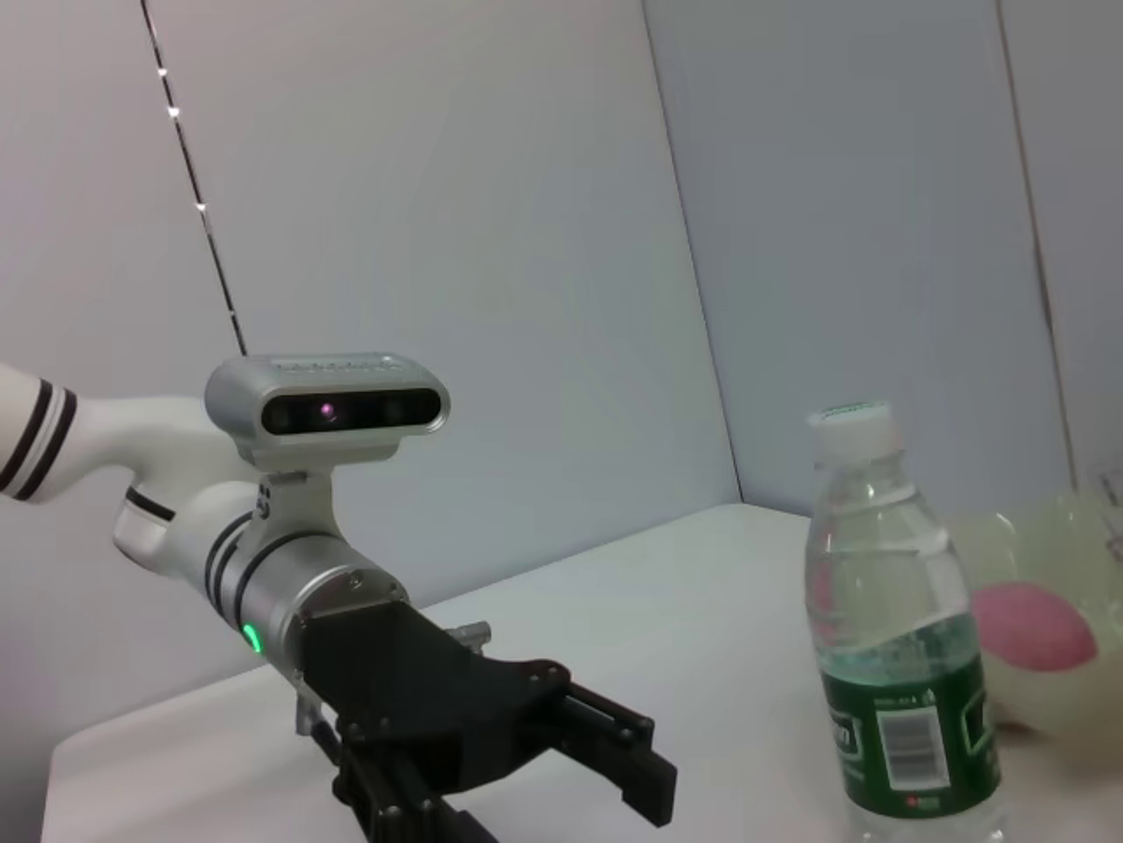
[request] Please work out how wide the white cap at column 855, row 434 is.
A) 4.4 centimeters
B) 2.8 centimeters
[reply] B) 2.8 centimeters
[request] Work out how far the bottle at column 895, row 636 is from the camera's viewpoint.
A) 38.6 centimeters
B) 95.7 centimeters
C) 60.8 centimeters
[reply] A) 38.6 centimeters
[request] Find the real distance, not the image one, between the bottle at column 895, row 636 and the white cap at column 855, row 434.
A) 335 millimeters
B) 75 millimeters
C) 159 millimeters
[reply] B) 75 millimeters
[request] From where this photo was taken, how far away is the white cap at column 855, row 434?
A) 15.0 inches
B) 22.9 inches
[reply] A) 15.0 inches
